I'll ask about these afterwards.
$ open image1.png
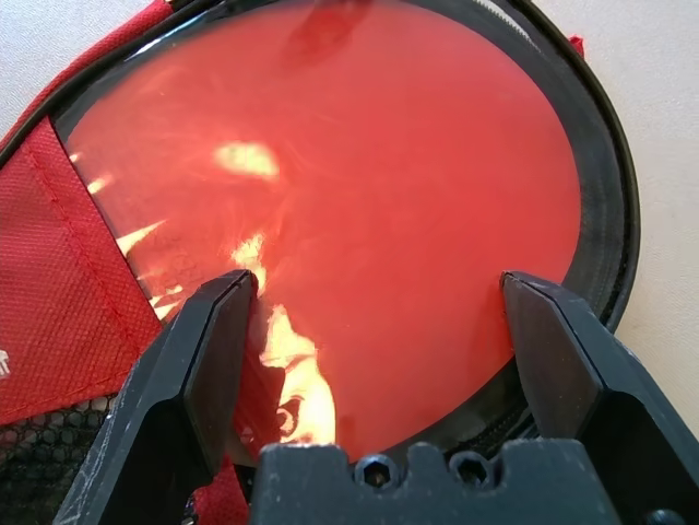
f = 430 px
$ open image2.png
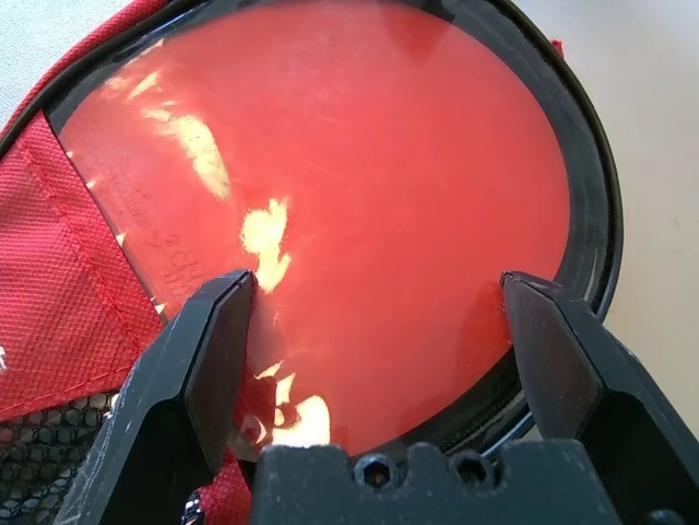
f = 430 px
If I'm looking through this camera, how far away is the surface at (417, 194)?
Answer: Approximately 13.7 centimeters.
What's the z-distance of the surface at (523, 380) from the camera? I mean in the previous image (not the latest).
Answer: Approximately 10.6 centimeters.
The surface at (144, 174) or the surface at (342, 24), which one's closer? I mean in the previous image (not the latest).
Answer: The surface at (144, 174).
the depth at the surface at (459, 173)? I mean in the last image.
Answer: Approximately 14.2 centimeters.
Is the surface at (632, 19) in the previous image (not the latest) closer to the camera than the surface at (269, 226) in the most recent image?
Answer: No.
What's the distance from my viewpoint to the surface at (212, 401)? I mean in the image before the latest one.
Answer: Approximately 8.3 centimeters.
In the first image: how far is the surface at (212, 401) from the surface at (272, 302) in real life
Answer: Approximately 4.4 centimeters.
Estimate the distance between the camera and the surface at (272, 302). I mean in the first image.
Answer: Approximately 12.4 centimeters.
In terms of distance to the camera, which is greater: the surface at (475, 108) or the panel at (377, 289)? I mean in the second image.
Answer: The surface at (475, 108).
